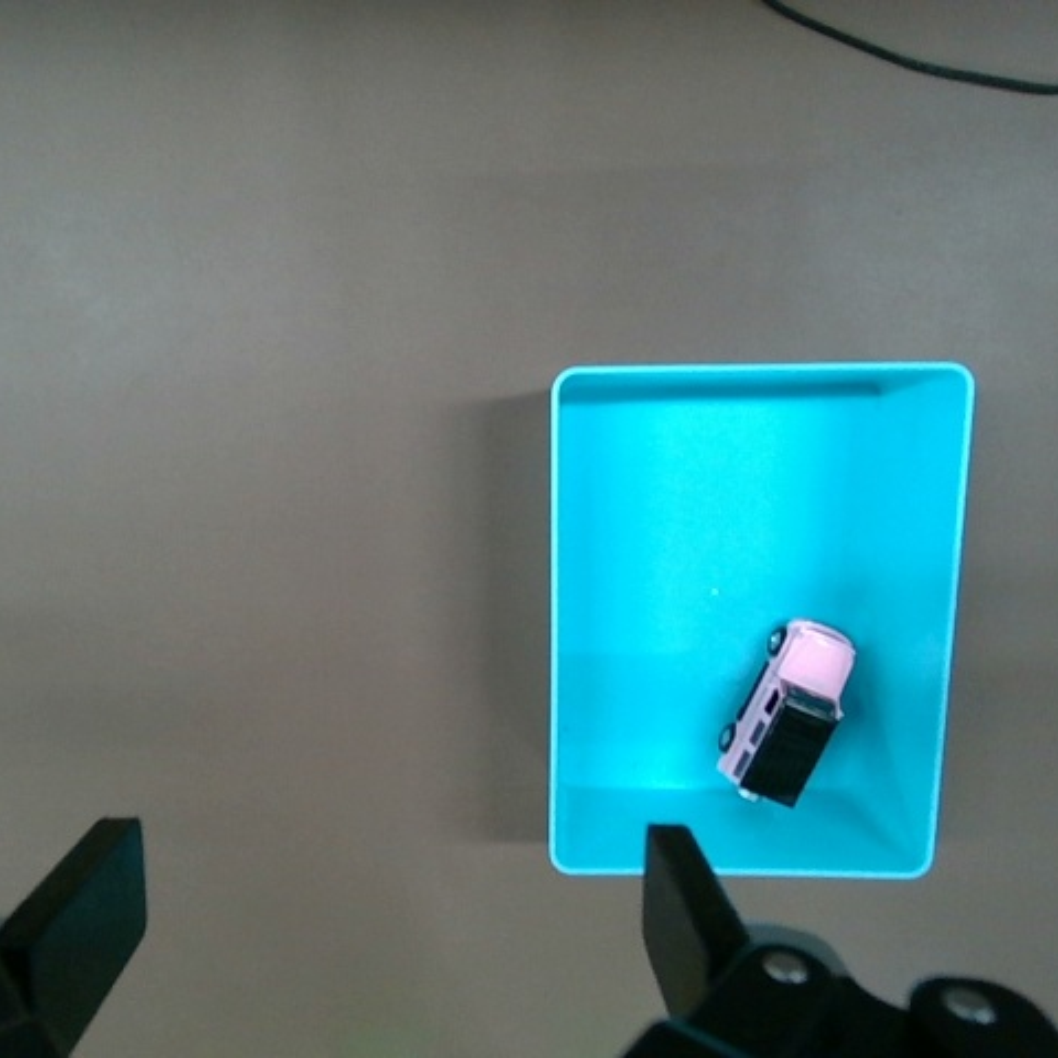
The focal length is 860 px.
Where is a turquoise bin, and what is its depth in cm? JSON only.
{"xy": [730, 501], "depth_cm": 61.4}
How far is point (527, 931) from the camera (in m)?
0.673
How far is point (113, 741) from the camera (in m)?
0.670
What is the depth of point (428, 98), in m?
0.586
